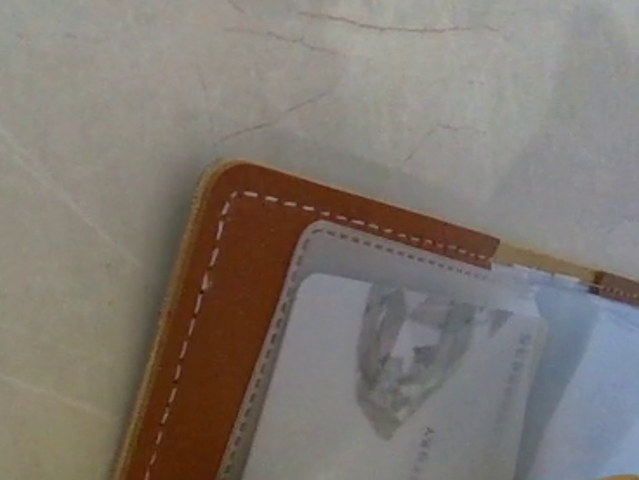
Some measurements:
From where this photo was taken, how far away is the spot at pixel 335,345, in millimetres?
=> The spot at pixel 335,345 sits about 96 mm away.
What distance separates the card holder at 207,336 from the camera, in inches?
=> Around 3 in.
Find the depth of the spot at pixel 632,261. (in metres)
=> The camera is 0.17 m from the spot at pixel 632,261.
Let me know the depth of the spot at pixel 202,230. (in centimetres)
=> Depth: 8 cm.
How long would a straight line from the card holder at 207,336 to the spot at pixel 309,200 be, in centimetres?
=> roughly 2 cm
